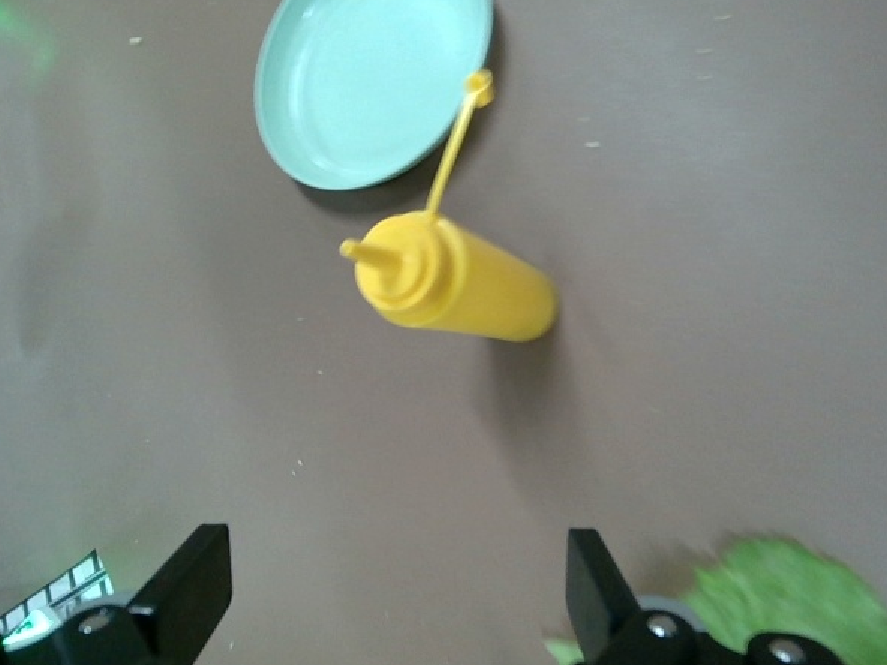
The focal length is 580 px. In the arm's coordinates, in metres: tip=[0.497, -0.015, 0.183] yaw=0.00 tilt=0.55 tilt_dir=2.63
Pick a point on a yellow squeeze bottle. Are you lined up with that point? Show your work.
Yellow squeeze bottle: at (427, 271)
Where the gripper would land: (577, 474)
Gap right in the image ≈ -0.014 m
Gap up in the image ≈ 0.088 m
Image right, in the arm's axes = (cos(yaw), sin(yaw)) = (cos(0.00), sin(0.00)) = (1.000, 0.000)
Image up, in the arm's axes = (-sin(yaw), cos(yaw)) = (0.000, 1.000)
Move = gap right × image right + gap up × image up = -0.014 × (1.000, 0.000) + 0.088 × (0.000, 1.000) = (-0.014, 0.088) m
New position = tip + move = (0.497, -0.015) + (-0.014, 0.088) = (0.483, 0.073) m
Length of the move = √((-0.014)² + 0.088²) = 0.089 m
Lined up (within 0.02 m)? 0.089 ≥ 0.02, so no
